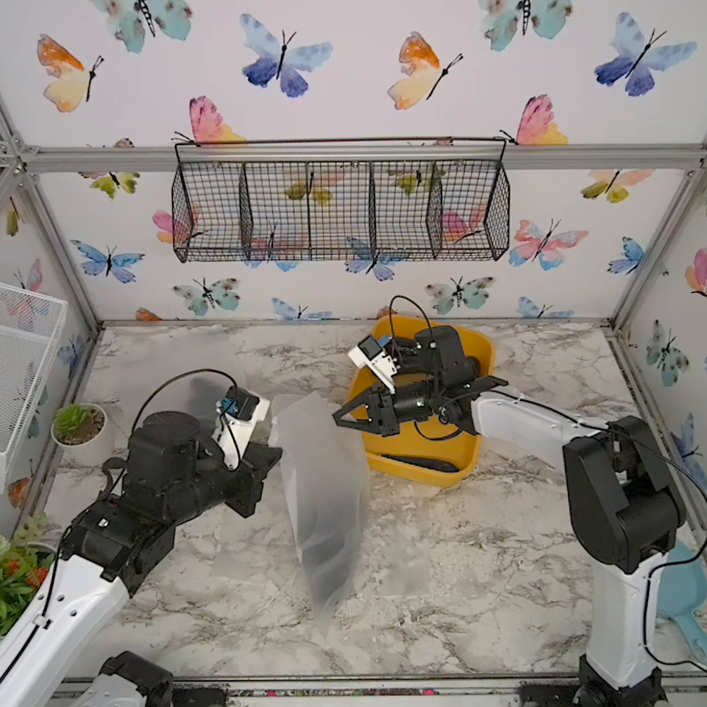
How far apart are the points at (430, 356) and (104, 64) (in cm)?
66.9
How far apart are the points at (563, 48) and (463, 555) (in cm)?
80.6
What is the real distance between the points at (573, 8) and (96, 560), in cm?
94.7
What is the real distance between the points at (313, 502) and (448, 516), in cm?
28.3
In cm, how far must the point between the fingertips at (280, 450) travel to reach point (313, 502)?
9.9
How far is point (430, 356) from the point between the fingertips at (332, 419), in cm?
18.3
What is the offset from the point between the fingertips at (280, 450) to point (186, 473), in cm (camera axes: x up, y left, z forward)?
-0.1, 8.3, -16.5
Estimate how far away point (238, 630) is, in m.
0.829
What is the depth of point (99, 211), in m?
1.042
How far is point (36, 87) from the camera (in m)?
0.882
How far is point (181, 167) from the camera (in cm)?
94.1
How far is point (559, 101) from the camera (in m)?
0.910
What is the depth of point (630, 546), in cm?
53.1
